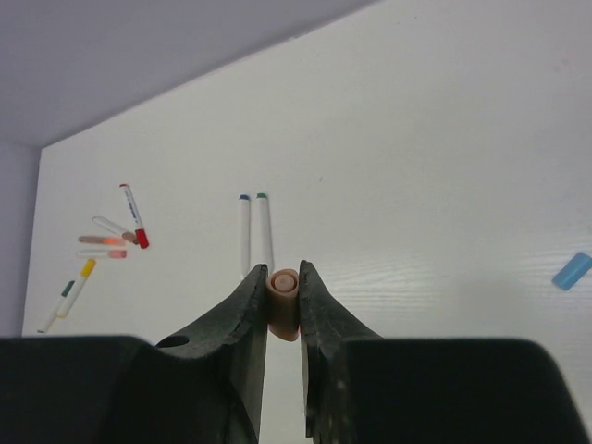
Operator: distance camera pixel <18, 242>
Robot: 28.1 in
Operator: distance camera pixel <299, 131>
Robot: 17.2 in
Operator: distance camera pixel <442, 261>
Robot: 13.0 in
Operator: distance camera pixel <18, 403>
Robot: 1.2 in
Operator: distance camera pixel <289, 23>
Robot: 17.6 in
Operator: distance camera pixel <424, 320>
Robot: 12.9 in
